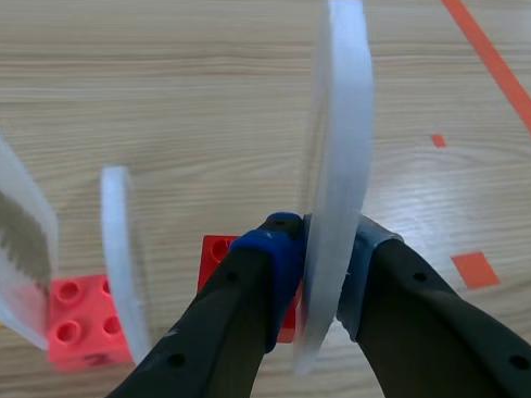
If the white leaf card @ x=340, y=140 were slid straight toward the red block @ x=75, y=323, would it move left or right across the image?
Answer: left
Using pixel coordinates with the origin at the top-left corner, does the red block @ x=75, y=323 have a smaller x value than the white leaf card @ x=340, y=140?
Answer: yes
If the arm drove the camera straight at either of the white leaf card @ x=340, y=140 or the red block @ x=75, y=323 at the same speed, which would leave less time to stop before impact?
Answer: the white leaf card
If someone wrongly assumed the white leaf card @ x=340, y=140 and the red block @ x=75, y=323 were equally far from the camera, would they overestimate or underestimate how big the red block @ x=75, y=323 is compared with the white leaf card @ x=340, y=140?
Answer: underestimate
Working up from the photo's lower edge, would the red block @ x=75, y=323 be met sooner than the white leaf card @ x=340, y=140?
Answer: yes
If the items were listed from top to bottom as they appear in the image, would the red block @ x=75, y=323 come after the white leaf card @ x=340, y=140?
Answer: yes
